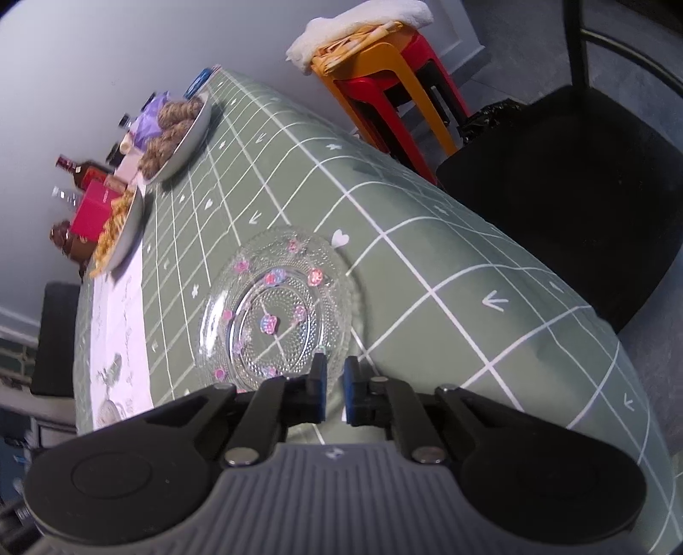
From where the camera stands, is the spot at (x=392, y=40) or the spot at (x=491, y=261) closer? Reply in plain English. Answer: Comparing the spot at (x=392, y=40) with the spot at (x=491, y=261), the nearer to the camera is the spot at (x=491, y=261).
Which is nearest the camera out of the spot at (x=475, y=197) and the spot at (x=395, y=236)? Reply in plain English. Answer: The spot at (x=475, y=197) and the spot at (x=395, y=236) differ in depth, and the closer of them is the spot at (x=395, y=236).
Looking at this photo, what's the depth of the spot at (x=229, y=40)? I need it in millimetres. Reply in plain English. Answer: The spot at (x=229, y=40) lies at roughly 693 millimetres from the camera.
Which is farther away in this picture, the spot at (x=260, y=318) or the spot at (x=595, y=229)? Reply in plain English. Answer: Comparing the spot at (x=595, y=229) and the spot at (x=260, y=318), the more distant object is the spot at (x=595, y=229).
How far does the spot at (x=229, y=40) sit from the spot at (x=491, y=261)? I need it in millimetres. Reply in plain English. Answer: The distance of the spot at (x=491, y=261) from the spot at (x=229, y=40) is about 973 millimetres.
